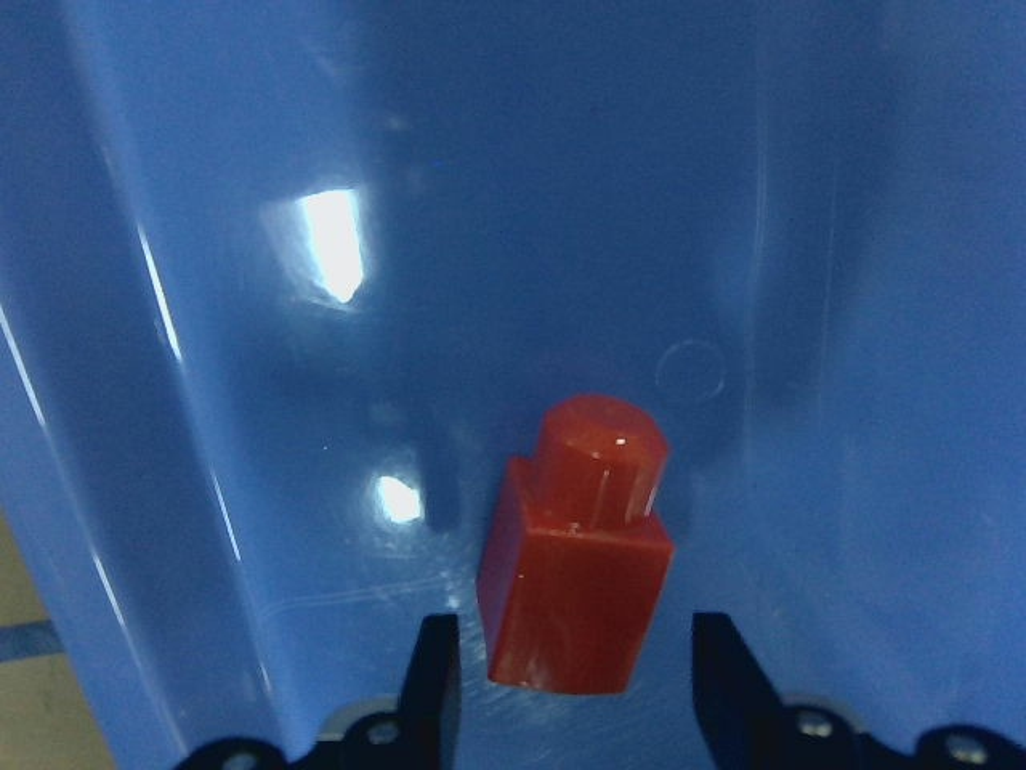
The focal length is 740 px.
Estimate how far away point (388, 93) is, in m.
0.137
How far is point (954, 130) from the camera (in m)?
0.153
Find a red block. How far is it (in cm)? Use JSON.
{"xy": [579, 552], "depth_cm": 14.4}
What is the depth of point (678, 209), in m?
0.152
